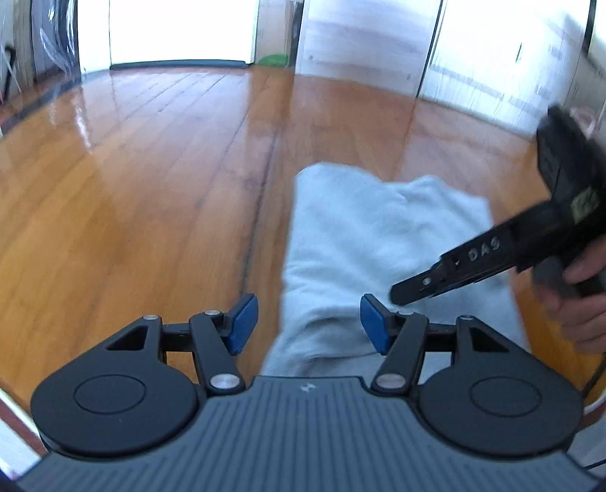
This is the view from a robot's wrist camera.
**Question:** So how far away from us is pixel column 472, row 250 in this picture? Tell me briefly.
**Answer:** In this image, the depth of pixel column 472, row 250 is roughly 150 millimetres.

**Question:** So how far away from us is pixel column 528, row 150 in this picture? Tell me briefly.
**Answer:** In this image, the depth of pixel column 528, row 150 is roughly 750 millimetres.

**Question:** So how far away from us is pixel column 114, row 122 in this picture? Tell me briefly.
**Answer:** In this image, the depth of pixel column 114, row 122 is roughly 450 millimetres.

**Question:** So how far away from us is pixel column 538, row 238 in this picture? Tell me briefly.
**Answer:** In this image, the depth of pixel column 538, row 238 is roughly 117 millimetres.

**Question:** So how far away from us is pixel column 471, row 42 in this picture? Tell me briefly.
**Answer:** In this image, the depth of pixel column 471, row 42 is roughly 702 millimetres.

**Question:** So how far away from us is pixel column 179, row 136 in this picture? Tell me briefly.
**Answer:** In this image, the depth of pixel column 179, row 136 is roughly 416 millimetres.

